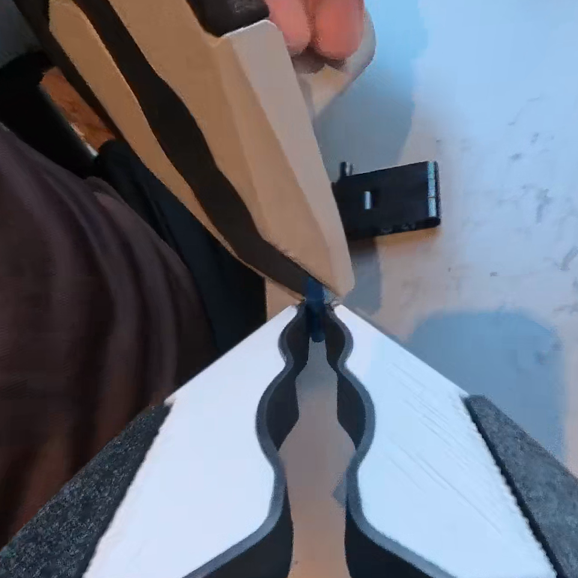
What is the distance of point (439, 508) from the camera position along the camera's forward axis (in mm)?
68

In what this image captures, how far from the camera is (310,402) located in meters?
0.171

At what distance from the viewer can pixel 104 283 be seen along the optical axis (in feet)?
0.821

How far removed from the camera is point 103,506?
72 mm

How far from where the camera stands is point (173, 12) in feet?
0.337

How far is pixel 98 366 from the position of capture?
0.758ft

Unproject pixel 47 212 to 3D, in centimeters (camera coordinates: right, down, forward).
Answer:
(-11.3, -3.2, 24.7)

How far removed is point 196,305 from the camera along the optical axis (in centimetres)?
30.7

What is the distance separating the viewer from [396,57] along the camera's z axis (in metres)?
0.218

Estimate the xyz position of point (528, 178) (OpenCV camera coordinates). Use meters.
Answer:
(0.085, -0.036, 0.171)

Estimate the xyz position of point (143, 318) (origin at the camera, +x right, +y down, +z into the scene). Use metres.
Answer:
(-0.074, 0.019, 0.259)

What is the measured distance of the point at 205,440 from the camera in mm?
84
